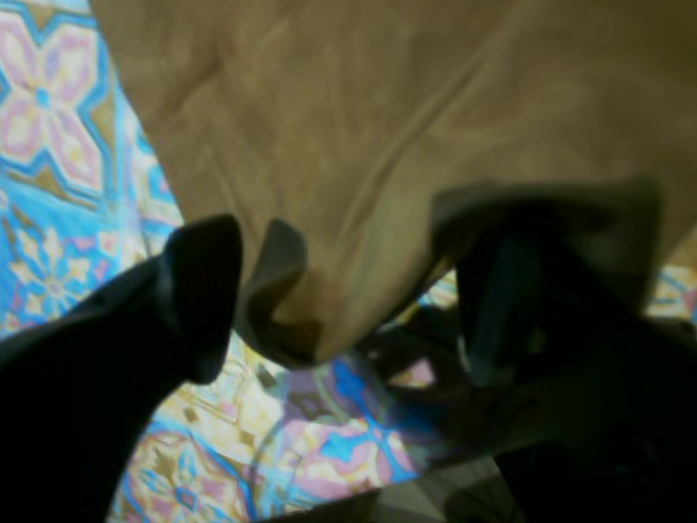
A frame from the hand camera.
1. What's the range from the camera to the spot at pixel (398, 110) in cm?
12.6 centimetres
2. Given 50 centimetres, is the spot at pixel (14, 125) nearer the camera than that? (yes/no)
yes
3. How far away does the spot at pixel (220, 388) sit from the point where this was shot in cm?
18.4 centimetres
